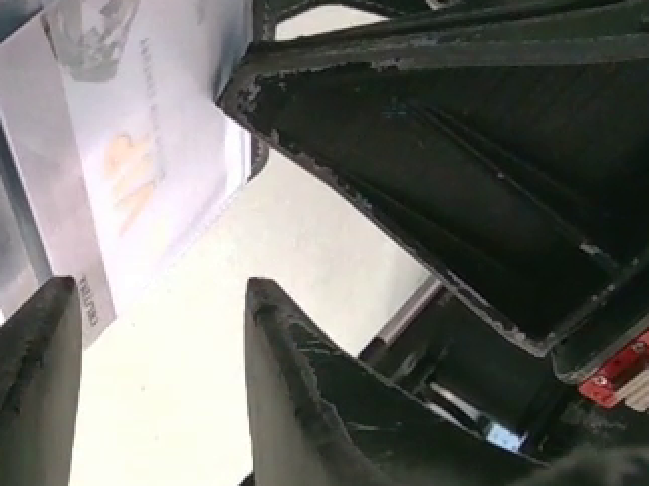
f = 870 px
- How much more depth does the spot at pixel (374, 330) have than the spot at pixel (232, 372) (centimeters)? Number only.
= 13.0
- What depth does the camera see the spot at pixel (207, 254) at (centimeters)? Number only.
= 23.6
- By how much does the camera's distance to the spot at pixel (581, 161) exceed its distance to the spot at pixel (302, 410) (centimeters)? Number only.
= 7.9
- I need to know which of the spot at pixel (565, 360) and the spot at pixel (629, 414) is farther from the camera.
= spot at pixel (629, 414)
